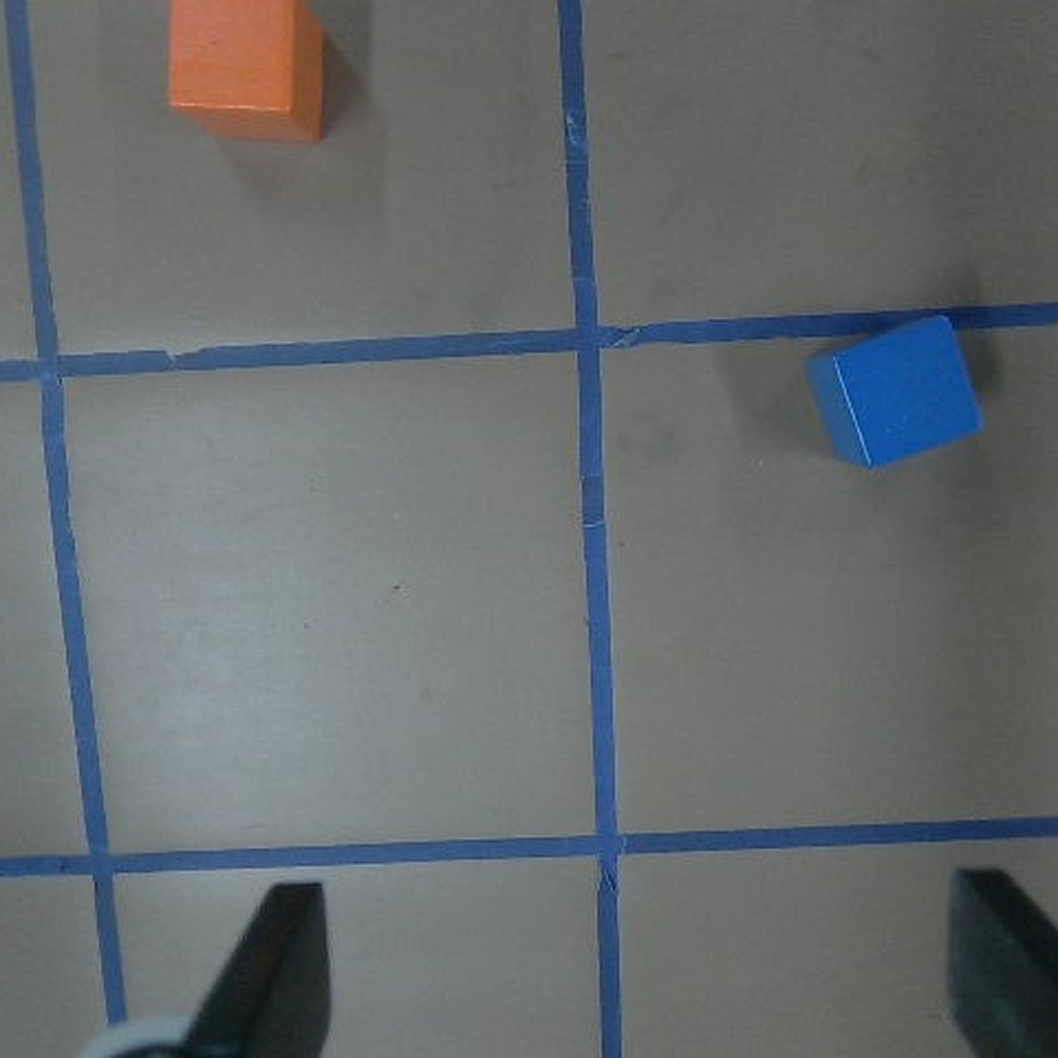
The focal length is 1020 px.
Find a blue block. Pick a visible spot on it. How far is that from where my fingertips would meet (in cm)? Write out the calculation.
Where the fingertips would meet: at (633, 905), depth ≈ 16.0 cm
Blue block: at (895, 397), depth ≈ 41.1 cm
Forward = object depth - fingertip depth = 41.1 - 16.0 = 25.1 cm
Right of the fingertips ≈ 12.3 cm
Down from the fingertips ≈ -11.0 cm
Straight-line distance = √(forward² + right² + down²) = √(25.1² + 12.3² + (-11.0)²) = 30.0 cm
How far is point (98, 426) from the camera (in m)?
0.47
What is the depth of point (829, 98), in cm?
44.4
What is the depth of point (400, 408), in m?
0.46
